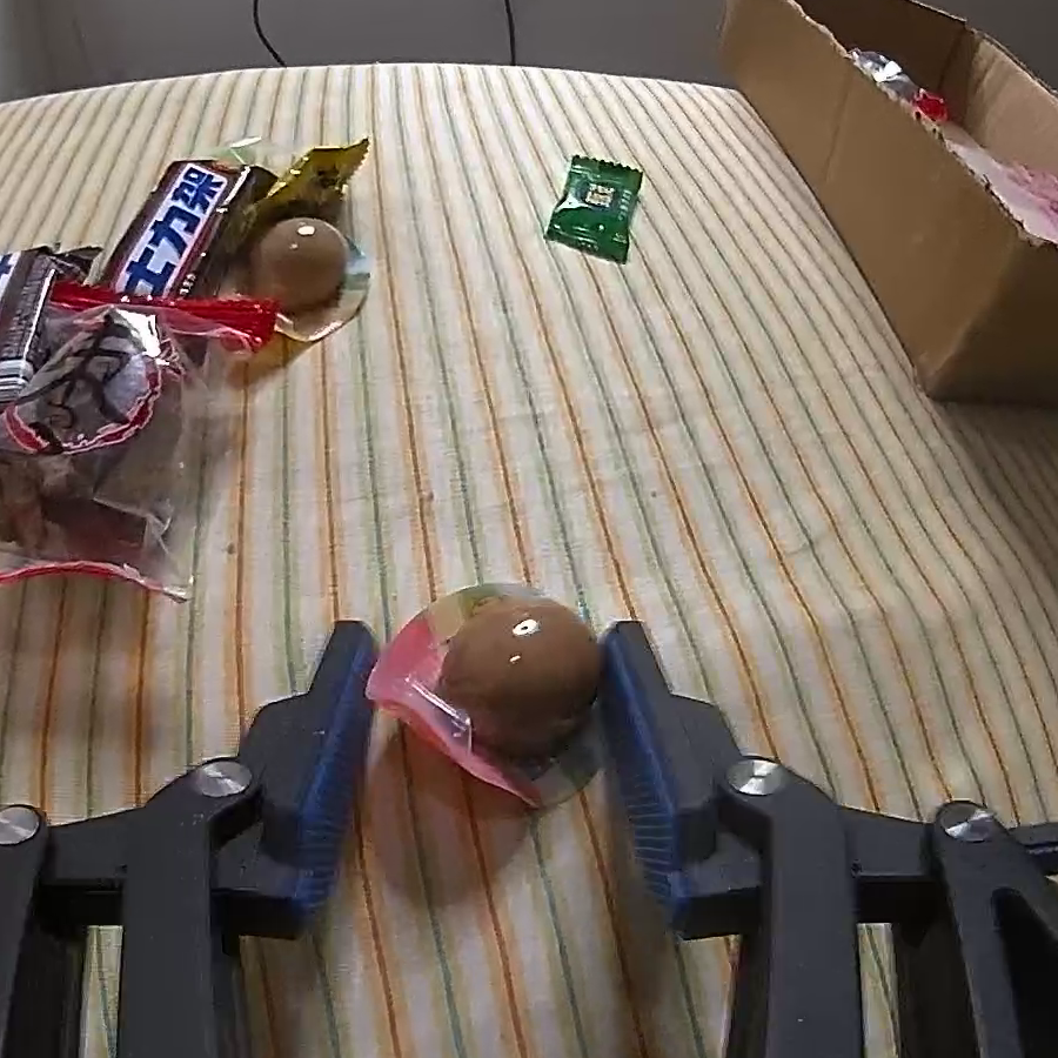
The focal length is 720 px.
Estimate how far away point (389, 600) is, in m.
0.133
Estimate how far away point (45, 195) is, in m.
0.201
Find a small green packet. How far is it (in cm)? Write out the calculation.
Position in the image: (591, 218)
Edges: (562, 195), (632, 217)
Apparent size = √((632 - 562)² + (217 - 195)²) = 73 px
Physical size ≈ 2.3 cm
Depth = focal length × physical size / apparent size = 720 × 2.3 / 73 = 22.7 cm
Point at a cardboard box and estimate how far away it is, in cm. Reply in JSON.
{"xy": [996, 313], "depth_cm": 16.2}
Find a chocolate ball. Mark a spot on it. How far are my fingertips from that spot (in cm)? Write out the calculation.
Where the fingertips would meet: at (489, 643), depth ≈ 13.1 cm
Chocolate ball: at (519, 663), depth ≈ 10.9 cm
Ahead = object depth - fingertip depth = 10.9 - 13.1 = -2.2 cm
Right of the fingertips ≈ 0.5 cm
Down from the fingertips ≈ -0.2 cm
Straight-line distance = √(ahead² + right² + down²) = √((-2.2)² + 0.5² + (-0.2)²) = 2.3 cm
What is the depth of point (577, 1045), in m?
0.086
